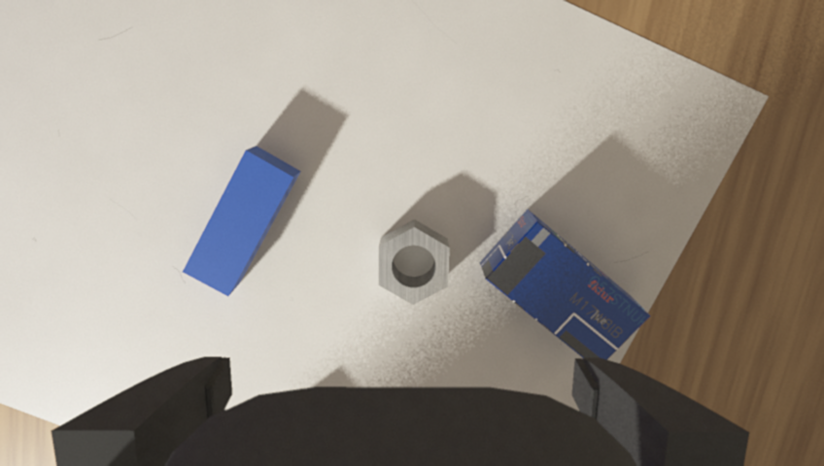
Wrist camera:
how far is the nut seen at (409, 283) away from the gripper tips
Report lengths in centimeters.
19.3 cm

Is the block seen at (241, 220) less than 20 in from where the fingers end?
yes

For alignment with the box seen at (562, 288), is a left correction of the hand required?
no

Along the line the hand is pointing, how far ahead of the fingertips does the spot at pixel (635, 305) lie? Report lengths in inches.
6.6 in

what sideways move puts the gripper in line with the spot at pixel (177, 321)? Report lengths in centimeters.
left by 13.5 cm

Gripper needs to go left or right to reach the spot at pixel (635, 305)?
right

